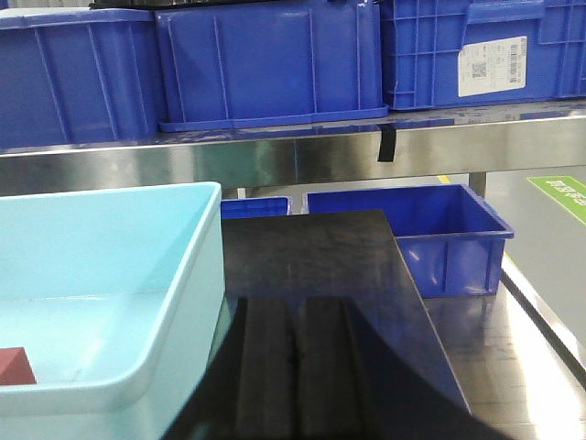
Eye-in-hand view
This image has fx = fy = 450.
* **camera range to the red cube at pixel (x=14, y=365):** 28.1 cm
* **shallower of the pale turquoise tub at pixel (x=110, y=389) and the point at (x=276, y=384):** The point at (x=276, y=384)
* **the point at (x=436, y=361) vs the point at (x=29, y=276) nearer camera:** The point at (x=436, y=361)
* **depth at the point at (x=486, y=158):** 53.9 cm
* **the point at (x=500, y=384) z-depth:** 85.2 cm
* **camera-to-point at (x=191, y=71) distance:** 69.2 cm
